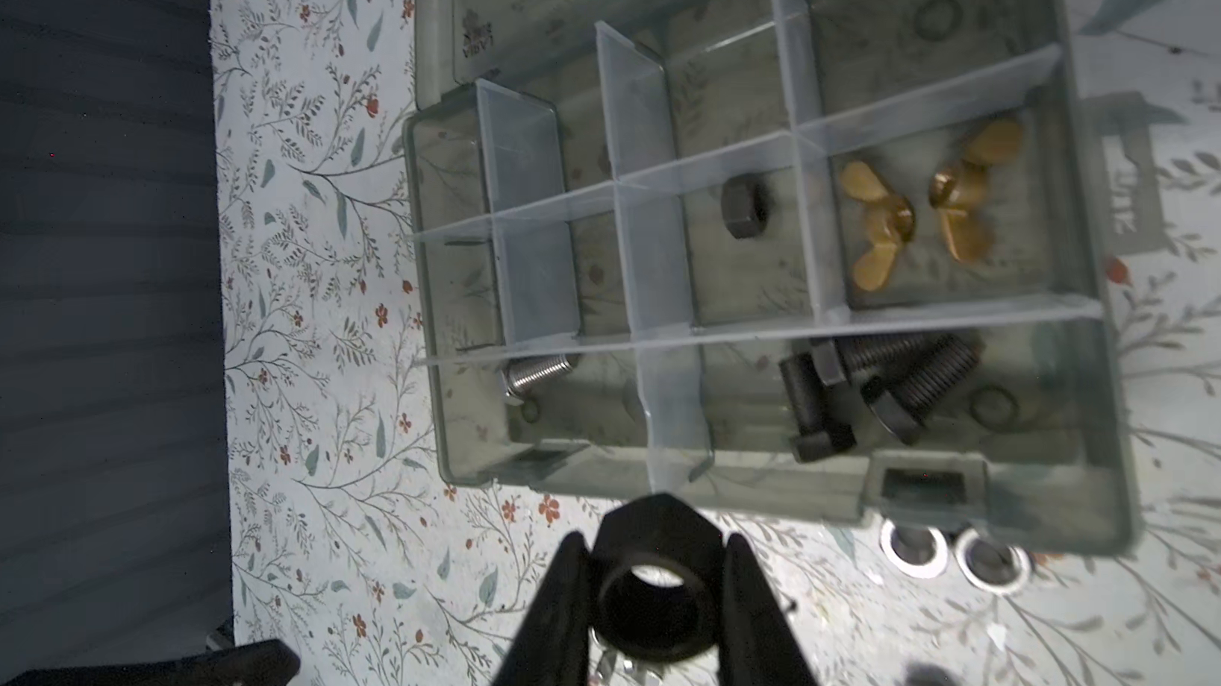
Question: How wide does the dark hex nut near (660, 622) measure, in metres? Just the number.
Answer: 0.021

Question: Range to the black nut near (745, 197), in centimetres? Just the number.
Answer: 21.1

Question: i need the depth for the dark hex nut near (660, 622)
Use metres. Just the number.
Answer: 0.088

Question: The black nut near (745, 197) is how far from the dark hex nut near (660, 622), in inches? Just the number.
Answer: 6.1

